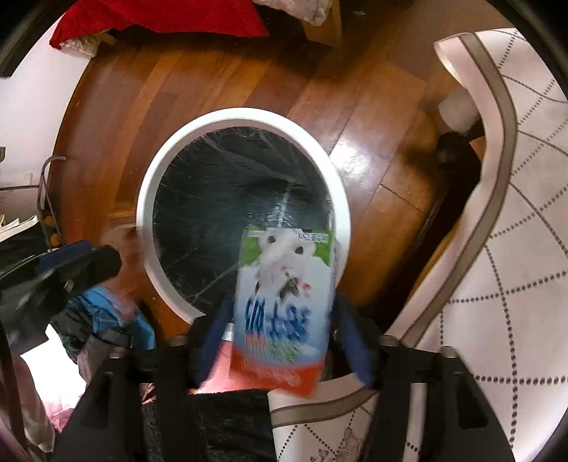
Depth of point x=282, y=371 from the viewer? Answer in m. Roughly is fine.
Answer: roughly 0.10 m
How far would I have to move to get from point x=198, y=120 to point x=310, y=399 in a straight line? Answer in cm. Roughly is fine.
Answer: roughly 32 cm
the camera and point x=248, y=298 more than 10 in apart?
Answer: nope
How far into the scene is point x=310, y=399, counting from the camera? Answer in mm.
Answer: roughly 197 mm
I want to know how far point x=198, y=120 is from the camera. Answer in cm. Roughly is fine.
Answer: roughly 19 cm
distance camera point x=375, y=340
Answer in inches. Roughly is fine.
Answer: roughly 3 in
